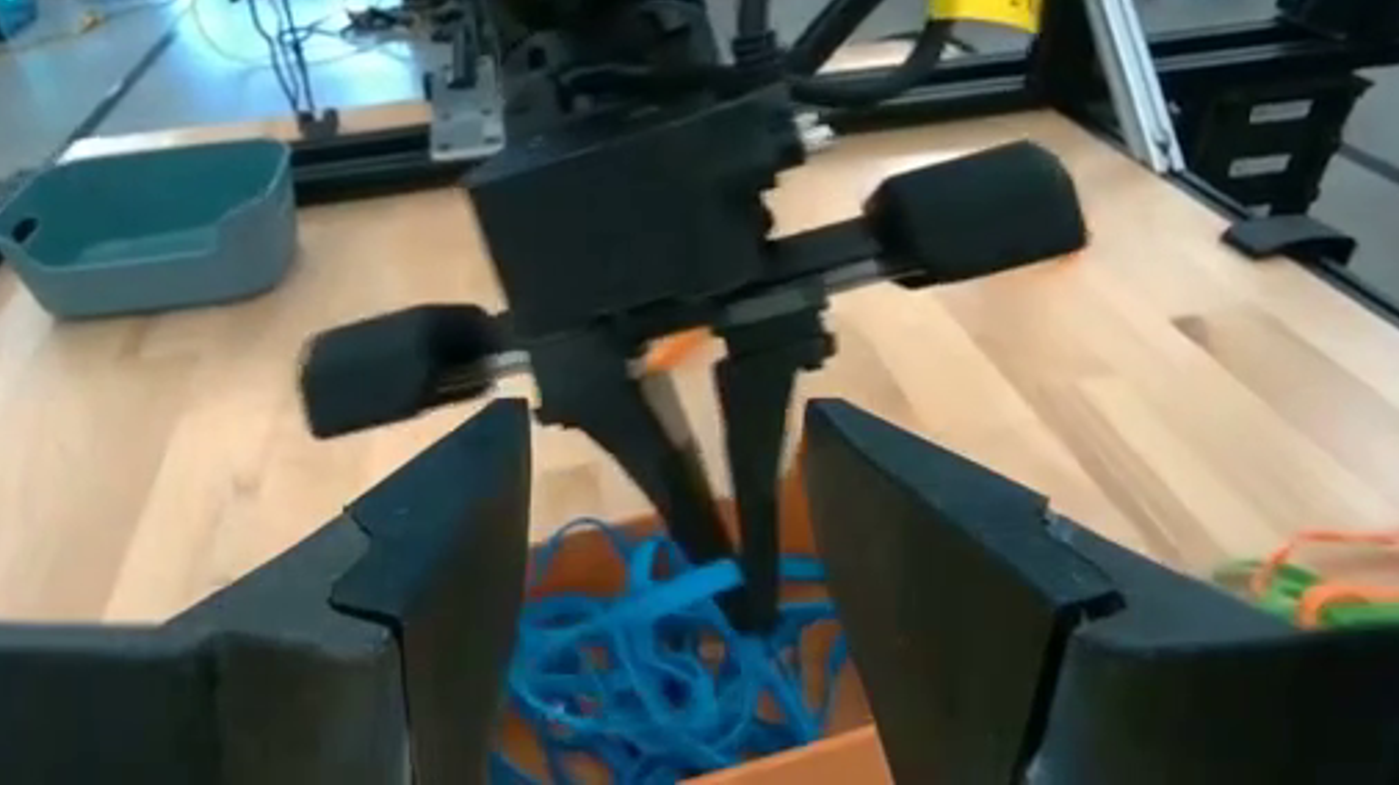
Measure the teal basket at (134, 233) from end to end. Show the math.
Real size ≈ 15.1 cm
Edge pixels: (0, 248), (293, 214)
Size in the image = √((293 - 0)² + (248 - 214)²) = 295 px
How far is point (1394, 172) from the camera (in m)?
2.120
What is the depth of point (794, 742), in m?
0.244
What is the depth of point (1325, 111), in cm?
65.4
